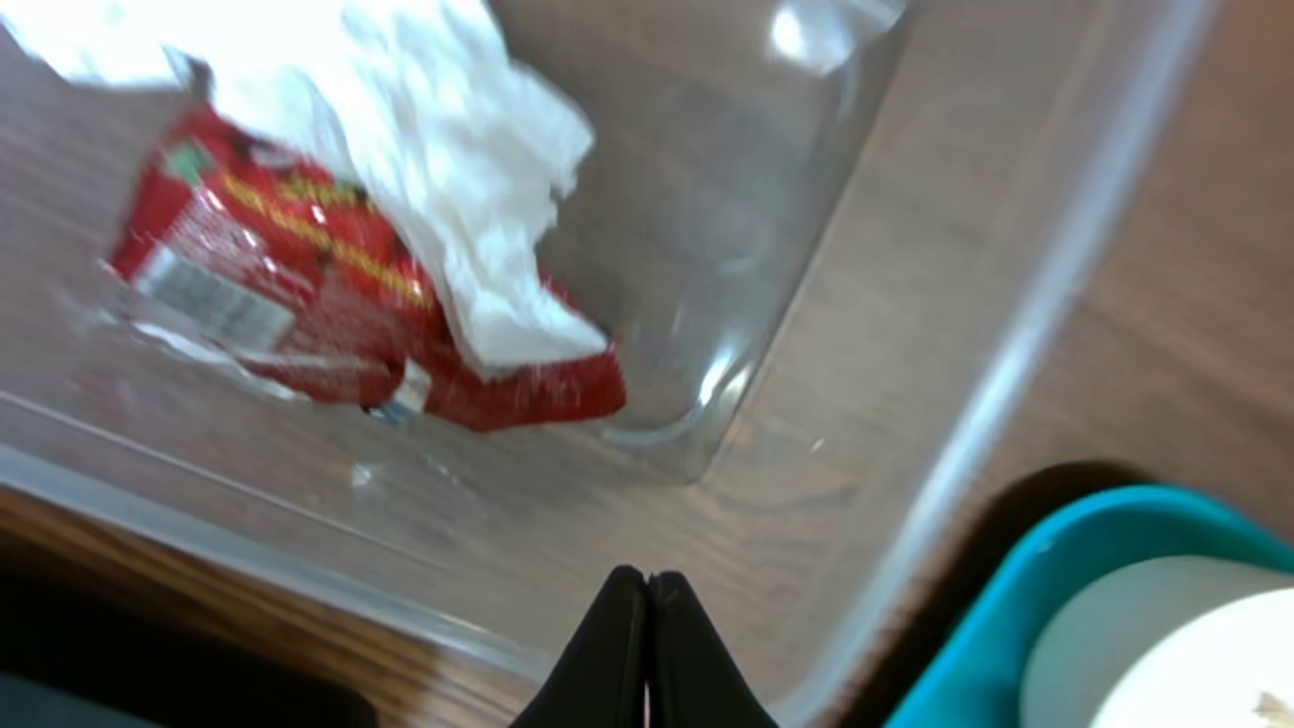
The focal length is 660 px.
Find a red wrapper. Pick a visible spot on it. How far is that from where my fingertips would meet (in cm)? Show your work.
Where the fingertips would meet: pixel (642, 598), depth ≈ 9.5 cm
Red wrapper: pixel (267, 261), depth ≈ 16.7 cm
Ahead = object depth - fingertip depth = 16.7 - 9.5 = 7.2 cm
Right of the fingertips ≈ -9.7 cm
Down from the fingertips ≈ -6.0 cm
Straight-line distance = √(ahead² + right² + down²) = √(7.2² + (-9.7)² + (-6.0)²) = 13.5 cm
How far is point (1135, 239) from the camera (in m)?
0.207
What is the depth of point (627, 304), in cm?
20.4
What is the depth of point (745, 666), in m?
0.224
